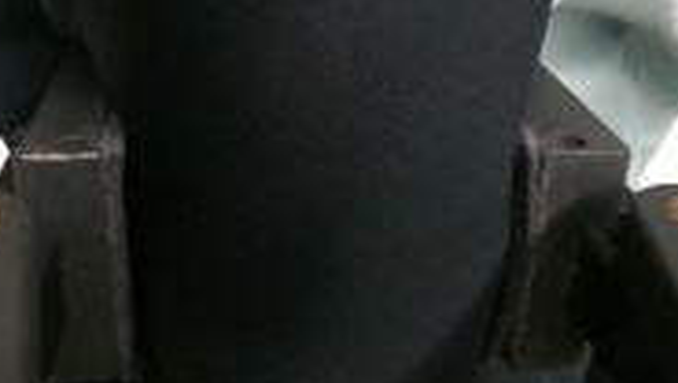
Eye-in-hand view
The depth at the spot at x=613, y=222 is 0.089 m.
The distance between the lens and the spot at x=259, y=149 is 0.079 m.
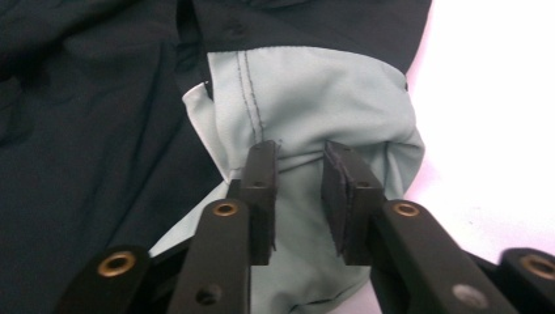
The depth at the spot at x=305, y=94 is 0.100 m.
The distance between the lens and the spot at x=380, y=17 is 0.152 m.
